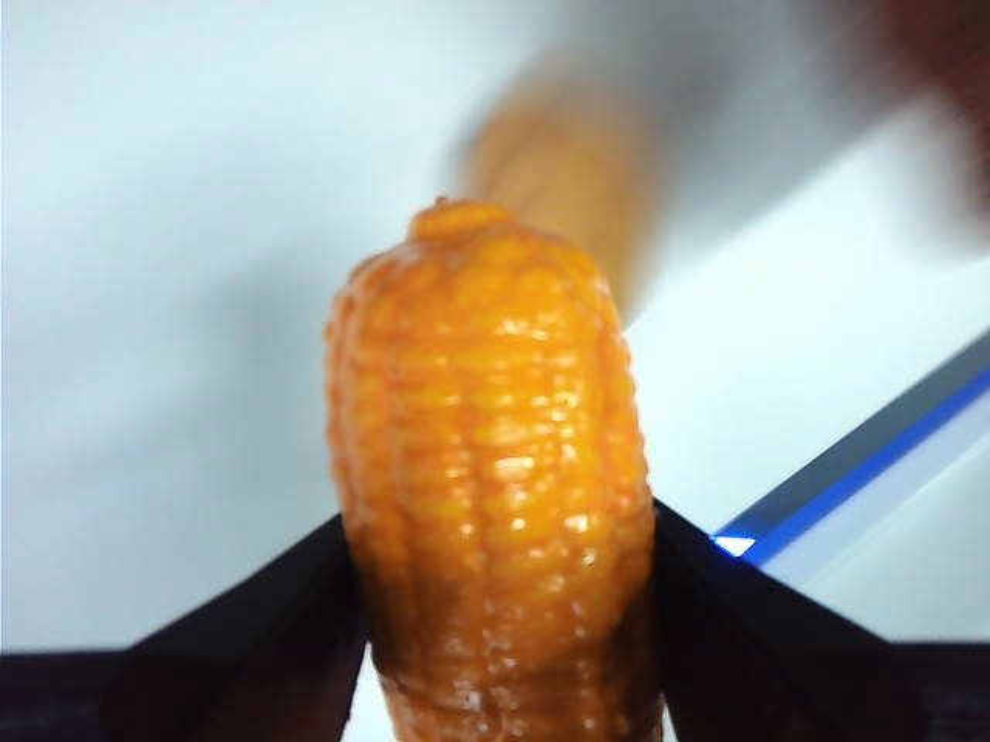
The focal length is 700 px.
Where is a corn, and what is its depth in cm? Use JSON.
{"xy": [488, 479], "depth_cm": 8.9}
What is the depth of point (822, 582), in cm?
31.4
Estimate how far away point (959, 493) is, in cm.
34.0
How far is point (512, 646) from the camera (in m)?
0.091
